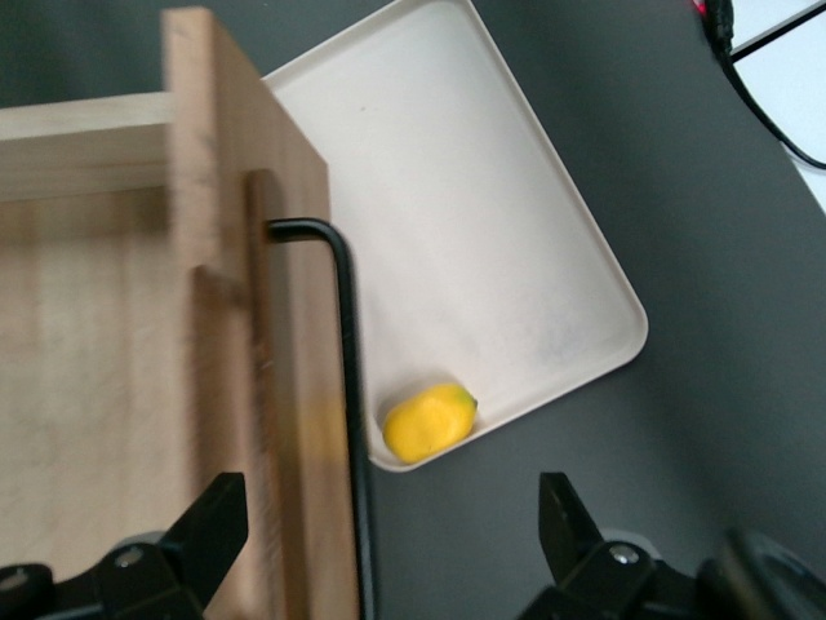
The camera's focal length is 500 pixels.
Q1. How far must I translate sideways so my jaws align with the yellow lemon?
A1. Approximately 1.8 cm right.

